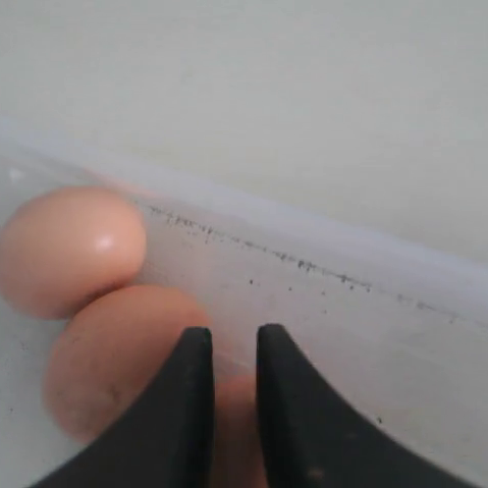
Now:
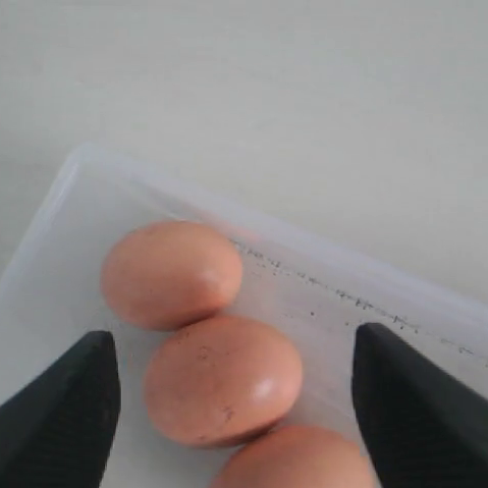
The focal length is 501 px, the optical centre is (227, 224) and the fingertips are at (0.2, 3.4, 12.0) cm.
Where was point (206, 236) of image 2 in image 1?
[104, 204]
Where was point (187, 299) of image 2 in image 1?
[82, 278]
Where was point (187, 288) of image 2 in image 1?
[81, 266]
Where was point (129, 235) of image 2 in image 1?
[20, 209]
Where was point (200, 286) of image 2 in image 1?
[96, 263]
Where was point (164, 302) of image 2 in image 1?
[57, 284]
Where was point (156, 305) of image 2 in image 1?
[48, 289]
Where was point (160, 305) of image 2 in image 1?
[52, 288]
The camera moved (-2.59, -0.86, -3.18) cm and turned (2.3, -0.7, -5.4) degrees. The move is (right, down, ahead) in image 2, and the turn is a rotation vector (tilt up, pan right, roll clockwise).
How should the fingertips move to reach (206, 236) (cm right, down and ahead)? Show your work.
Match in image 1: (104, 204)
Lens distortion: small
Corrected for the turn = (104, 204) rotated by (-2.3, 0.7, 5.4) degrees = (112, 213)
Shift in x = 112 − 206 = -94 px
Pixels from centre = 112 − 227 = -115 px
Depth = (focal length × move right − pixels from centre × move ahead) / shift = (501 × (-2.59) − (-115) × (-3.18)) / (-94) = (-1297.59 − 365.7) / (-94) = -1663.29 / (-94) = 17.7 cm
Right of the camera = (x − centre x) × depth / focal length = (206 − 227) × 17.7 / 501 = -0.7 cm
Down from the camera = (y − centre y) × depth / focal length = (236 − 224) × 17.7 / 501 = 0.4 cm
From the fingertips = (right, down, depth) − fingertips = (-0.7, 0.4, 17.7) − (0.2, 3.4, 12.0) = (-0.9, -3.0, 5.7) cm
Would closing now pinch that exact spot? no
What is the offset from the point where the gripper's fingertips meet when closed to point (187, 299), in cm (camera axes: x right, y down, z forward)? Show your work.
Match in image 1: (82, 278)
Lens distortion: small
Corrected for the turn = (82, 278) rotated by (-2.3, 0.7, 5.4) degrees = (83, 285)
Shift in x = 83 − 187 = -104 px
Pixels from centre = 83 − 227 = -144 px
Depth = (focal length × move right − pixels from centre × move ahead) / shift = (501 × (-2.59) − (-144) × (-3.18)) / (-104) = (-1297.59 − 457.92) / (-104) = -1755.51 / (-104) = 16.9 cm
Right of the camera = (x − centre x) × depth / focal length = (187 − 227) × 16.9 / 501 = -1.3 cm
Down from the camera = (y − centre y) × depth / focal length = (299 − 224) × 16.9 / 501 = 2.5 cm
From the fingertips = (right, down, depth) − fingertips = (-1.3, 2.5, 16.9) − (0.2, 3.4, 12.0) = (-1.5, -0.9, 4.9) cm
Would closing now pinch that exact spot? no
